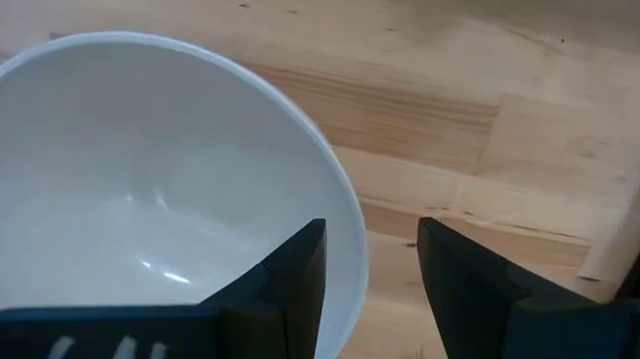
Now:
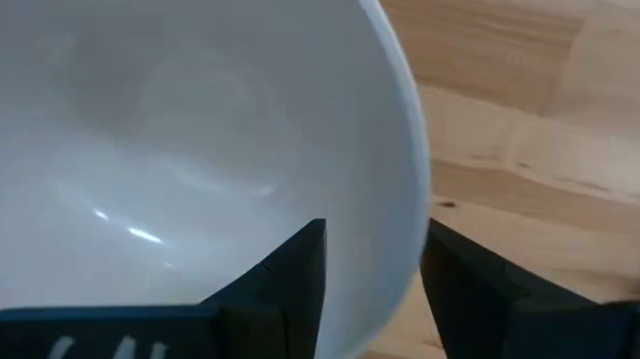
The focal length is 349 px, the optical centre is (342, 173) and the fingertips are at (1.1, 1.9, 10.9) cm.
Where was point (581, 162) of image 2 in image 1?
[511, 209]
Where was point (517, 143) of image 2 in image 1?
[460, 196]
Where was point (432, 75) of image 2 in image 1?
[387, 148]
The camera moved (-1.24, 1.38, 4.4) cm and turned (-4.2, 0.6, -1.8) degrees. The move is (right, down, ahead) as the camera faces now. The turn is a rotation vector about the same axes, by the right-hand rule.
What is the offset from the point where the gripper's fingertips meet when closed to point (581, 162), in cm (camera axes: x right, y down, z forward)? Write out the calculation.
In image 1: (511, 209)
Lens distortion: small
Corrected for the turn = (511, 209) rotated by (4.2, -0.6, 1.8) degrees = (505, 188)
Parallax in x = 505 - 581 = -76 px
Pixels from centre = 505 - 342 = 163 px
Depth = (focal length * move right - pixels from centre * move ahead) / parallax = (349 * (-1.24) - 163 * 4.4) / (-76) = (-432.76 - 717.2) / (-76) = -1149.96 / (-76) = 15.1 cm
Right of the camera = (x - centre x) * depth / focal length = (581 - 342) * 15.1 / 349 = 10.3 cm
Down from the camera = (y - centre y) * depth / focal length = (162 - 173) * 15.1 / 349 = -0.5 cm
Offset = (right, down, depth) - fingertips = (10.3, -0.5, 15.1) - (1.1, 1.9, 10.9) = (9.2, -2.4, 4.2) cm
Is that point where the fingertips would close? no
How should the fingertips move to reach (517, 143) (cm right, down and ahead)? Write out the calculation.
In image 1: (460, 196)
Lens distortion: small
Corrected for the turn = (460, 196) rotated by (4.2, -0.6, 1.8) degrees = (455, 174)
Parallax in x = 455 - 517 = -62 px
Pixels from centre = 455 - 342 = 113 px
Depth = (focal length * move right - pixels from centre * move ahead) / parallax = (349 * (-1.24) - 113 * 4.4) / (-62) = (-432.76 - 497.2) / (-62) = -929.96 / (-62) = 15.0 cm
Right of the camera = (x - centre x) * depth / focal length = (517 - 342) * 15.0 / 349 = 7.5 cm
Down from the camera = (y - centre y) * depth / focal length = (143 - 173) * 15.0 / 349 = -1.3 cm
Offset = (right, down, depth) - fingertips = (7.5, -1.3, 15.0) - (1.1, 1.9, 10.9) = (6.4, -3.2, 4.1) cm
Is that point where the fingertips would close? no
